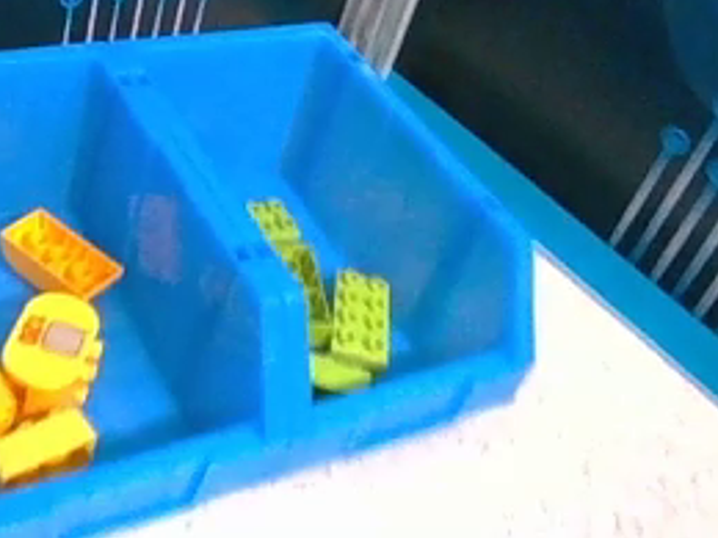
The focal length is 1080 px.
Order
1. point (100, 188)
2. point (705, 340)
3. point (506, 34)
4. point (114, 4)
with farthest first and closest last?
point (506, 34) → point (705, 340) → point (114, 4) → point (100, 188)

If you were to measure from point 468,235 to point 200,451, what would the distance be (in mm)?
195

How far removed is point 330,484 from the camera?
0.56m

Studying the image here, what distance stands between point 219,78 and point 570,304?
271 millimetres

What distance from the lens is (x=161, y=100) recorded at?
1.840 feet

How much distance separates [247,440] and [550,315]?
0.28m

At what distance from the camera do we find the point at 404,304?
2.098 ft

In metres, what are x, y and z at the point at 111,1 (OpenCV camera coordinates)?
(-0.165, -0.179, 0.693)

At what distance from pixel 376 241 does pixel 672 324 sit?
0.761 ft

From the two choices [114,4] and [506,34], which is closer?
[114,4]

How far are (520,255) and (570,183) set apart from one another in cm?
26.4

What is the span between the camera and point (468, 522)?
570 mm

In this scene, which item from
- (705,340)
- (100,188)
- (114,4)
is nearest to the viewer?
(100,188)

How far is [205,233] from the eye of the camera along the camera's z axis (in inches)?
19.92

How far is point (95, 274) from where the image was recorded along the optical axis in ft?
1.90

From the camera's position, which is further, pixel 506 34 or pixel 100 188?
pixel 506 34

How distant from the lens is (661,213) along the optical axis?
76.6 cm

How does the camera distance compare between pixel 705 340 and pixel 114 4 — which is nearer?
pixel 114 4

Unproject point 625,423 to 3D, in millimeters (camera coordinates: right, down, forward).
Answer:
(150, 86, 659)

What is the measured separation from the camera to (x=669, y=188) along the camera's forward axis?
29.73 inches

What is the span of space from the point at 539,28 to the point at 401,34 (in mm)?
130

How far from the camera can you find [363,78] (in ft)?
2.10

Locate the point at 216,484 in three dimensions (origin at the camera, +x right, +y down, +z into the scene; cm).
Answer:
(-6.5, 9.6, 49.5)
